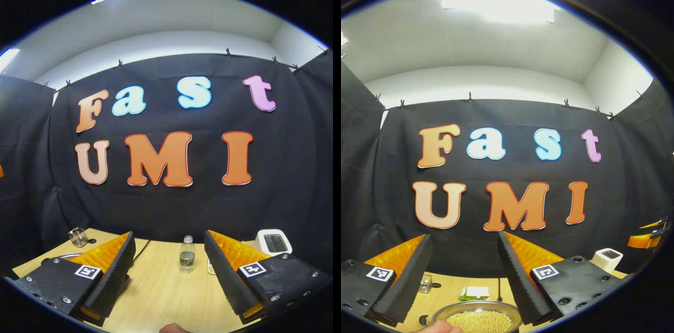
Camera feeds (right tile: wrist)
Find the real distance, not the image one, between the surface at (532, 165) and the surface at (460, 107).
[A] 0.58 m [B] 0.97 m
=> A
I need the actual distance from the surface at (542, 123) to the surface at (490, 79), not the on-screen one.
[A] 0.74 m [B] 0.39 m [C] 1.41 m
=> C
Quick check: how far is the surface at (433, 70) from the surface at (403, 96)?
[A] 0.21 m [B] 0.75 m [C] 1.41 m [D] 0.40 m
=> B
